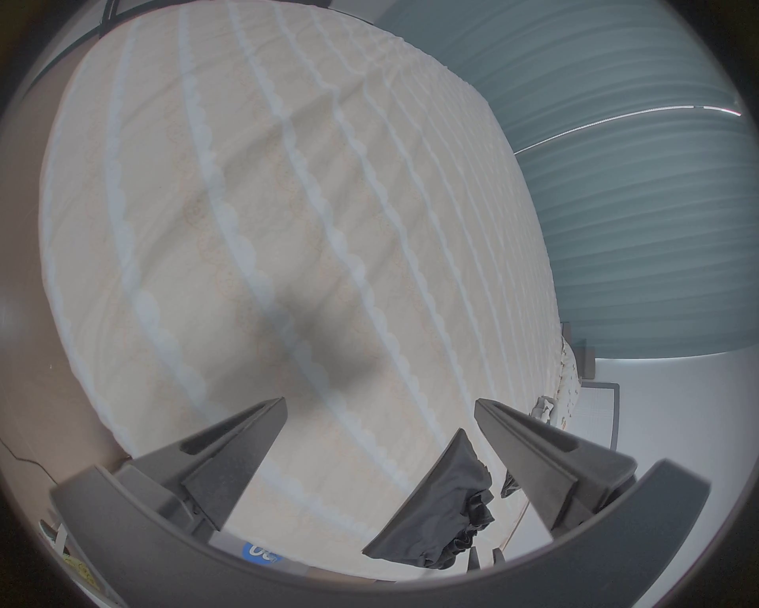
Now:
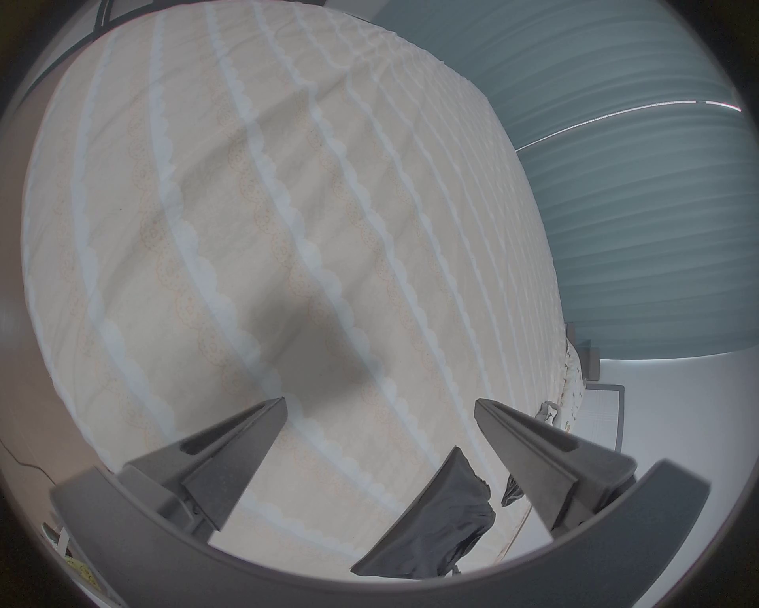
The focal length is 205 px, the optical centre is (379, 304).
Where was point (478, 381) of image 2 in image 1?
[480, 367]
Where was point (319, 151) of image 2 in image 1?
[343, 150]
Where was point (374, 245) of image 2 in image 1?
[391, 236]
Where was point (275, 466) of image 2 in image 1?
[300, 436]
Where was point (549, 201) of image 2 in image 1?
[547, 203]
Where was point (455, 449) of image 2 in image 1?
[460, 430]
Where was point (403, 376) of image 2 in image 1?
[415, 355]
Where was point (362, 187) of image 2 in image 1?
[380, 184]
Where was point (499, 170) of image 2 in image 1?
[499, 172]
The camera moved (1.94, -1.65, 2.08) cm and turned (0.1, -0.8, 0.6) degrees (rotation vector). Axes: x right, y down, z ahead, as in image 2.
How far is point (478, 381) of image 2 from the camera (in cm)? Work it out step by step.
Match in image 1: (480, 367)
Lens distortion: too large to triangulate
Depth by eye ≈ 29.0 cm
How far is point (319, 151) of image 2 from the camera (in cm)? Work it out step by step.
Match in image 1: (343, 150)
Lens distortion: too large to triangulate
Depth by eye ≈ 15.8 cm
